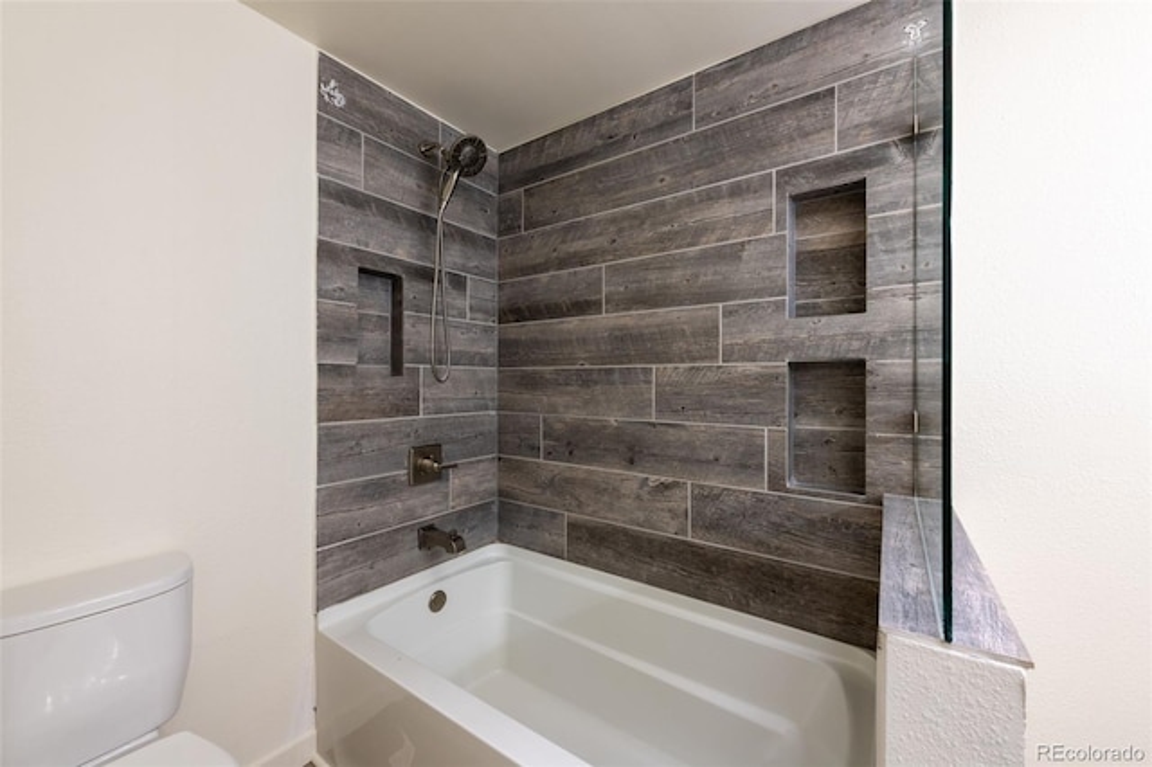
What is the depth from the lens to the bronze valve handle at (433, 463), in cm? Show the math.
Edge pixels: (408, 464), (457, 465)
Physical size across the view ≈ 18.5 cm
Size in pixels = √((457 - 408)² + (465 - 464)²) = 49 px
Focal length ≈ 470 px
Distance = focal length · physical size / size in pixels = 470 · 18.5 / 49 = 177.4 cm
